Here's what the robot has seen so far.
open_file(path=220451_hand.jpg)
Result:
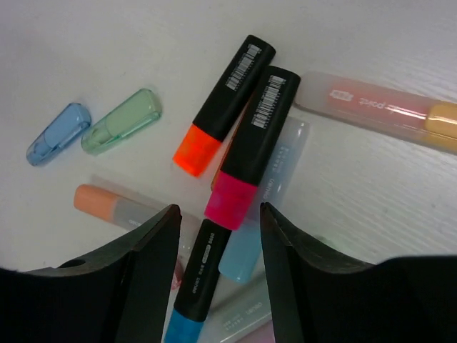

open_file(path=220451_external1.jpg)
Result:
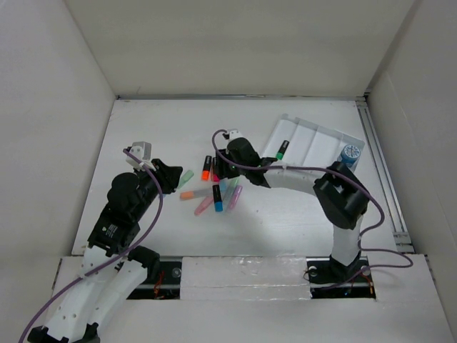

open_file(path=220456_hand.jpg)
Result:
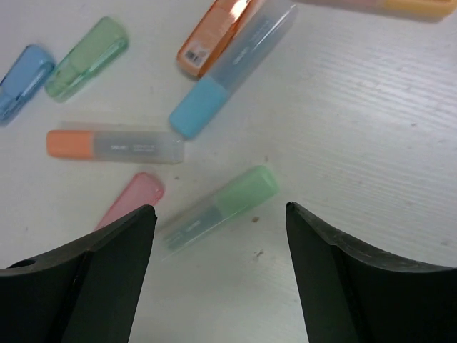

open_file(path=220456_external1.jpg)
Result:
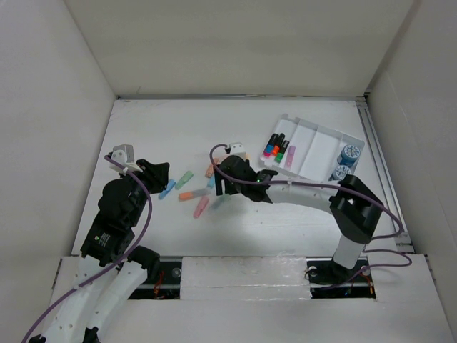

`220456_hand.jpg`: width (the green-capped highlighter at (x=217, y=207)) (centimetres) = 2.2
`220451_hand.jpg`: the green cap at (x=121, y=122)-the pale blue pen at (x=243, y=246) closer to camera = pale blue pen
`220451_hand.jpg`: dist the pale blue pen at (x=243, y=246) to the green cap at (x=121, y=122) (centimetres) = 13.8
